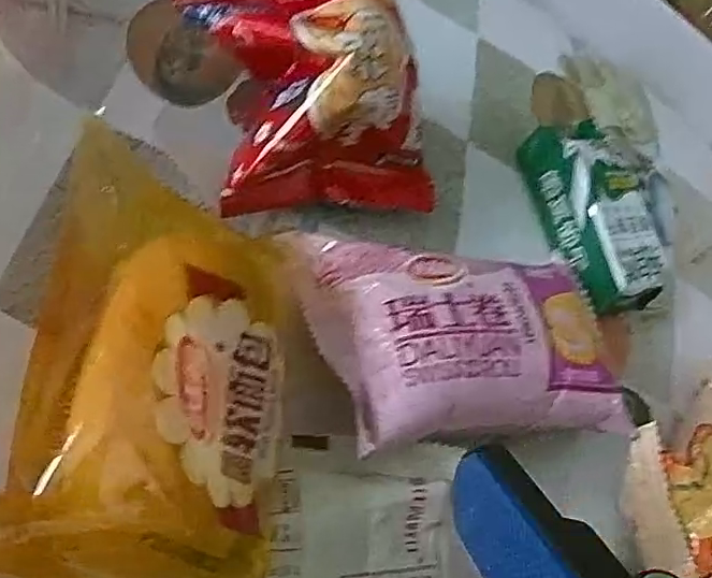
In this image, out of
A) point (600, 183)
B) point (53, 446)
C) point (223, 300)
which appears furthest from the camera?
point (600, 183)

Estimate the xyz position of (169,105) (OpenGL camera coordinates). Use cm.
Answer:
(-5.6, 5.7, -19.2)

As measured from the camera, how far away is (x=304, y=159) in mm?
183

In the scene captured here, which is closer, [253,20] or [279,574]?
[279,574]

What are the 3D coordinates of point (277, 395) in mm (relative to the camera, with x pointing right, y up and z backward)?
(-15, -22, -132)

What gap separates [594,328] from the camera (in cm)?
18.9

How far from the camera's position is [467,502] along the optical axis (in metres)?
0.11

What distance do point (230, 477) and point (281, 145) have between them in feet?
0.29

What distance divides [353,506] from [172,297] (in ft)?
0.21

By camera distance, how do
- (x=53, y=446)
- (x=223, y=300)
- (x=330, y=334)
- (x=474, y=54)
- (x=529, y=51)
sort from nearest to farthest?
(x=53, y=446), (x=223, y=300), (x=330, y=334), (x=474, y=54), (x=529, y=51)

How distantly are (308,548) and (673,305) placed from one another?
21.6 cm

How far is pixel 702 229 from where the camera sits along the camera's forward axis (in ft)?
1.04

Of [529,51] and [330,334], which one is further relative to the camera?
[529,51]

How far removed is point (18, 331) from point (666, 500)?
193mm

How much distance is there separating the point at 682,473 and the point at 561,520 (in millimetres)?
118

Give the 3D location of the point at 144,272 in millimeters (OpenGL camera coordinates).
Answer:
(-40, 3, -122)

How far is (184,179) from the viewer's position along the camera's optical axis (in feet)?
0.60

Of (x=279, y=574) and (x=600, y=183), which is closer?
(x=279, y=574)

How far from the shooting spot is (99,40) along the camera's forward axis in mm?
187

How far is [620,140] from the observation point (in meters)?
0.31

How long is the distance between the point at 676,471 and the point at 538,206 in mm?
113

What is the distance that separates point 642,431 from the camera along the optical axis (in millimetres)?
197

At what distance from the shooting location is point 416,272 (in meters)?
0.17
